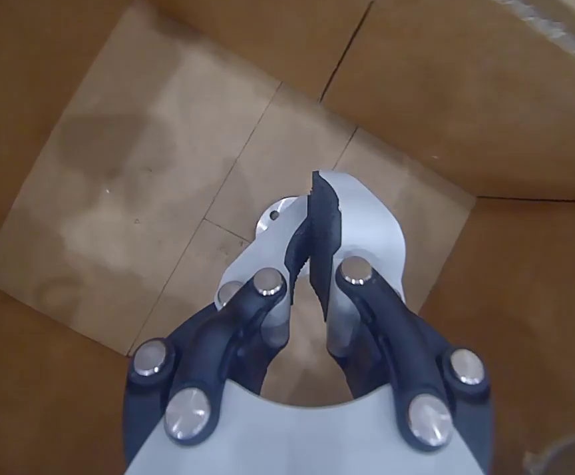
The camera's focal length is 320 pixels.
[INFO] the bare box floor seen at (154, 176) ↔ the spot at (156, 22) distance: 10.4 centimeters
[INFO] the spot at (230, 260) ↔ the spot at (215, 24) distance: 15.0 centimeters
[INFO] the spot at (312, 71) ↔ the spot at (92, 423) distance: 22.2 centimeters
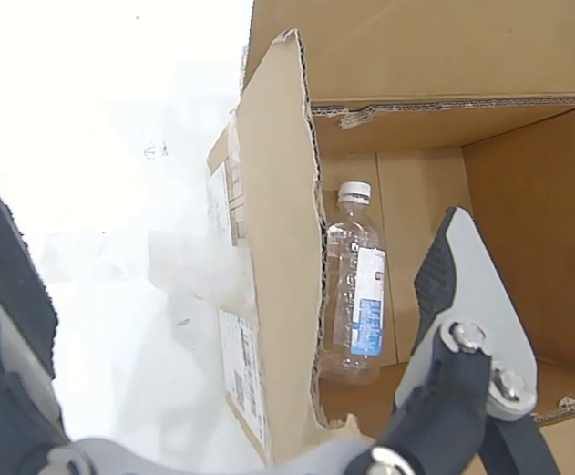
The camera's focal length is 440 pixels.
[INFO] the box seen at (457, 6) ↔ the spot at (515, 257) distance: 28.3 centimeters
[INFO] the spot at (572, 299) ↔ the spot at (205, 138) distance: 36.1 centimeters
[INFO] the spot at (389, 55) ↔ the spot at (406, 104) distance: 5.1 centimeters
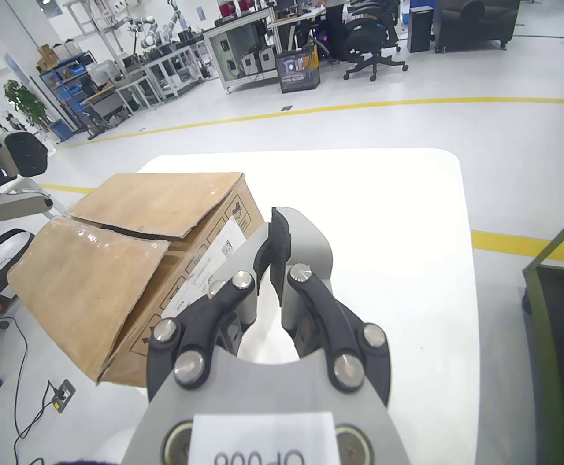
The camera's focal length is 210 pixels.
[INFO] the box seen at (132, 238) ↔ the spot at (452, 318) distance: 38.2 centimeters
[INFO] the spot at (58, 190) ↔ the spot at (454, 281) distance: 412.5 centimeters
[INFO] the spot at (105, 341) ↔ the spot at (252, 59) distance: 367.4 centimeters
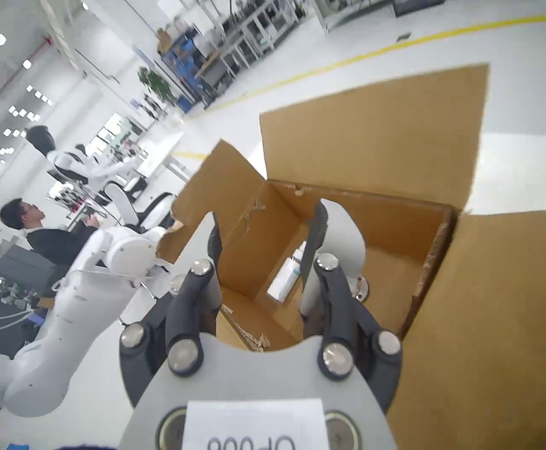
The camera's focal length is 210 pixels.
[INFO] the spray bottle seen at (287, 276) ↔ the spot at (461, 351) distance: 31.4 centimeters
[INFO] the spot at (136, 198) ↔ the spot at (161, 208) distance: 285.0 centimeters
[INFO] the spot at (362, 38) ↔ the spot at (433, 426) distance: 303.2 centimeters
